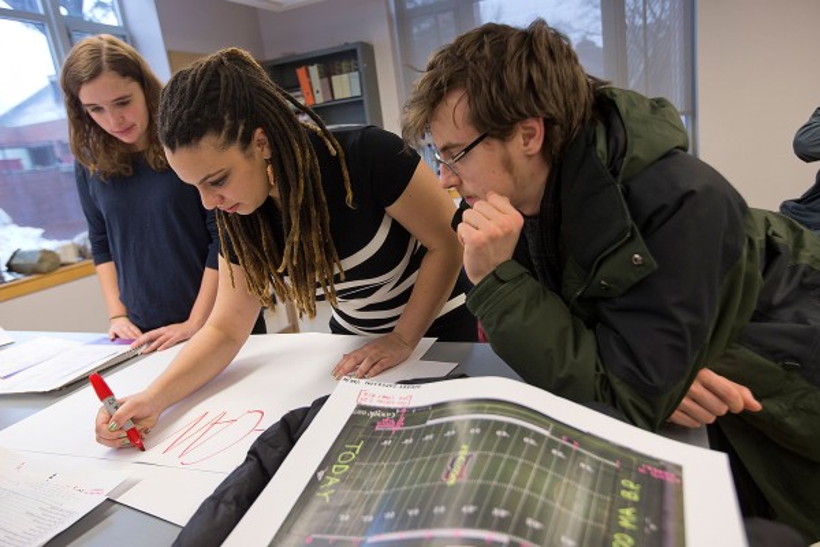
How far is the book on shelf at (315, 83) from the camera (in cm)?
450.8
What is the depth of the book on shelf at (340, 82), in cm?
446.1
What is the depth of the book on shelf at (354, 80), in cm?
442.2
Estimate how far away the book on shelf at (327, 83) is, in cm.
450.8
